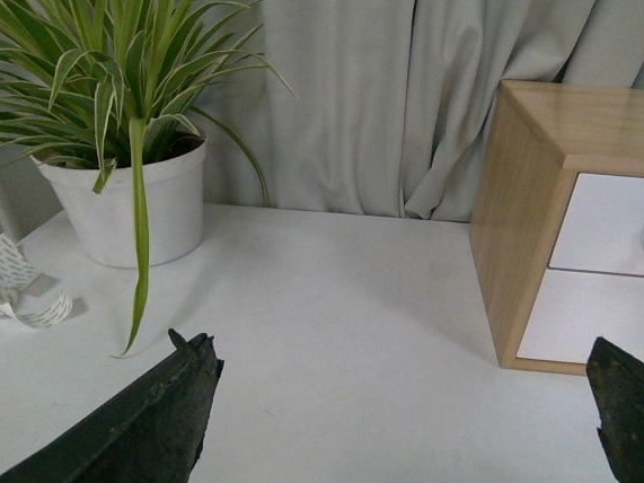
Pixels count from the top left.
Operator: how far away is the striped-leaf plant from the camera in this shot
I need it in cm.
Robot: About 34.1 cm
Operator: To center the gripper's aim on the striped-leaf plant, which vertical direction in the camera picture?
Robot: Up
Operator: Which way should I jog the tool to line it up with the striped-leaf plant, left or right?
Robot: Left
